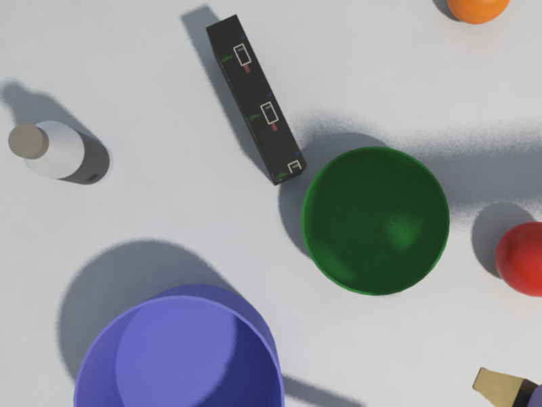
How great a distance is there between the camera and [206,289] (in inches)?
21.09

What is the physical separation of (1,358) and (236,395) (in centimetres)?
28.1

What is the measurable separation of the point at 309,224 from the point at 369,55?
22.1 cm

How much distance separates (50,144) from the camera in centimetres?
44.6

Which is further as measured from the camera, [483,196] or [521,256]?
[483,196]

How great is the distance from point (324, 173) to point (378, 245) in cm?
11.4

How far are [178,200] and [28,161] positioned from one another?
0.581 feet

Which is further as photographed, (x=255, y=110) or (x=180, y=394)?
(x=180, y=394)

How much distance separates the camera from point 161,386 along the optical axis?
1.878 ft

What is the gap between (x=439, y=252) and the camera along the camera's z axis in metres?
0.534

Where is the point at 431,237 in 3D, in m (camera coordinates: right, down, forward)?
(0.182, 0.038, 0.556)

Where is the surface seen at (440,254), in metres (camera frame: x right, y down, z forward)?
(0.184, 0.056, 0.532)

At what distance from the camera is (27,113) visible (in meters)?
0.588

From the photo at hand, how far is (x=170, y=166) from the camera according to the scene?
1.925 feet

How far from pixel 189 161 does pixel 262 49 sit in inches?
6.38

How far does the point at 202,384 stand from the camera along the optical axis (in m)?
0.573

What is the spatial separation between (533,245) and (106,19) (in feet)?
1.809

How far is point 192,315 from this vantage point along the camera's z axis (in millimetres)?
576

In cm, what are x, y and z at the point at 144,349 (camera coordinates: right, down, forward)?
(-14.8, 17.1, 57.4)

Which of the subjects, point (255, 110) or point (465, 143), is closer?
point (255, 110)

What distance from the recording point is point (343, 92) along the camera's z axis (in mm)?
593
